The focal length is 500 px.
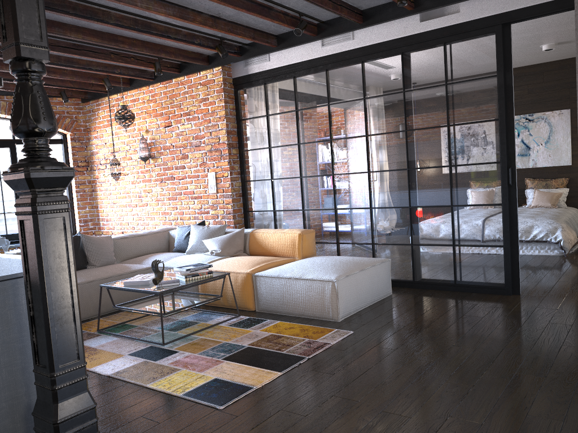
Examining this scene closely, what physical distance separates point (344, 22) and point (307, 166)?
155 cm

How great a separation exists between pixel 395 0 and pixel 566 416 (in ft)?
11.1

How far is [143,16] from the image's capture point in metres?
4.50

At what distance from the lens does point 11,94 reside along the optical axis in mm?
7105

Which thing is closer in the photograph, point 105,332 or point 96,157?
point 105,332

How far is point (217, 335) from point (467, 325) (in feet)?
6.17

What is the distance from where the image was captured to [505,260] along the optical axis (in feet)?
14.6

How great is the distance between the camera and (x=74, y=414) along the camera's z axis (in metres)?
1.99

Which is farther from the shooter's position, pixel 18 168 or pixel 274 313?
pixel 274 313

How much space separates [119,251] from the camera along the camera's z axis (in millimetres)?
5750

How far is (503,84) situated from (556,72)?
429 centimetres

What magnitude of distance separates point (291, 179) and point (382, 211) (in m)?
1.20

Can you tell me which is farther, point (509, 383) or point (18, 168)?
point (509, 383)

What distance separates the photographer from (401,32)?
478cm

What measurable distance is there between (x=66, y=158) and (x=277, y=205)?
3894mm

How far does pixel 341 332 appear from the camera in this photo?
372cm

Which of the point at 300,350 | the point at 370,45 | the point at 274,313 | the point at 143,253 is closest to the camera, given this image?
the point at 300,350

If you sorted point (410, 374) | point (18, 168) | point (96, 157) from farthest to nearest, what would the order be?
point (96, 157)
point (410, 374)
point (18, 168)

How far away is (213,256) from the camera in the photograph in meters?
5.26

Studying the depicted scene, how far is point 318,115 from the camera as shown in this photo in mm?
5463

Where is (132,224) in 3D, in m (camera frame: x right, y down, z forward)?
(-2.28, 0.06, 7.29)

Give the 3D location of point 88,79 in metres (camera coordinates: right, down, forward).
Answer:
(-2.57, -1.80, 6.42)

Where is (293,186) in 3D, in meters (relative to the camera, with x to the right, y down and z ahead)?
(0.05, -0.38, 5.76)
